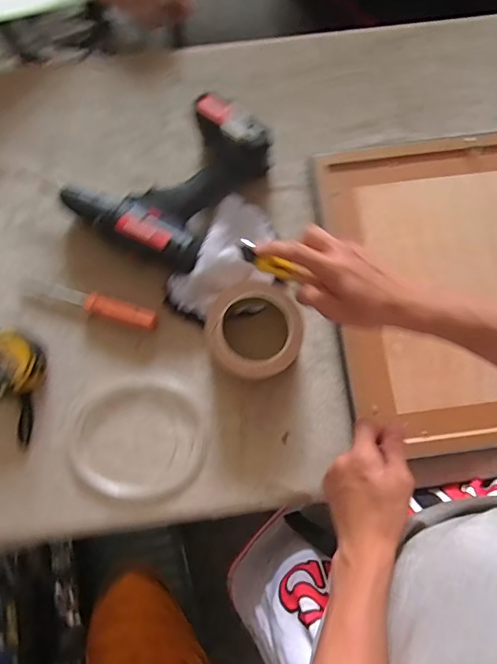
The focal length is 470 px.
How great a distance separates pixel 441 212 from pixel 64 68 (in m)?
0.560

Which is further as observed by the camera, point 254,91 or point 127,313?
point 254,91

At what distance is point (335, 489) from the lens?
0.420m

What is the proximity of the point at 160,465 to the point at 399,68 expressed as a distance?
23.67 inches

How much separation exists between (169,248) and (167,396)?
17.6 centimetres

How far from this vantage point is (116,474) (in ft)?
1.759

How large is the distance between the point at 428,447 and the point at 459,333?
18.0cm

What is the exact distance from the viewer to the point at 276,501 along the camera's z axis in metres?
0.529

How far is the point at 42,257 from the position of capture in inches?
22.96

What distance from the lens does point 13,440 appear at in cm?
54.0

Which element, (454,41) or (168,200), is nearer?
(168,200)

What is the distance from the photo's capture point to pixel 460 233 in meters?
0.576

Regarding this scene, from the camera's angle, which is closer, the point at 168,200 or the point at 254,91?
the point at 168,200

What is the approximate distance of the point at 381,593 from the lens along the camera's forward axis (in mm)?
365

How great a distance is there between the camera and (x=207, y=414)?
0.548 metres

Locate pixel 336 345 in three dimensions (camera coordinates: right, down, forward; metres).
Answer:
(0.106, 0.016, 0.563)

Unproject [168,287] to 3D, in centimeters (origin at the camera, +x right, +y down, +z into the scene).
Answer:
(-9.8, -5.4, 57.0)

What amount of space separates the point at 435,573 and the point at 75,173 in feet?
1.941

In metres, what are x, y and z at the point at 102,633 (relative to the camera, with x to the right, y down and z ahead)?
(-0.234, 0.484, 0.754)

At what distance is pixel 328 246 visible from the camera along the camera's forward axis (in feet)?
1.443

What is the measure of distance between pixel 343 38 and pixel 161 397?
1.775ft
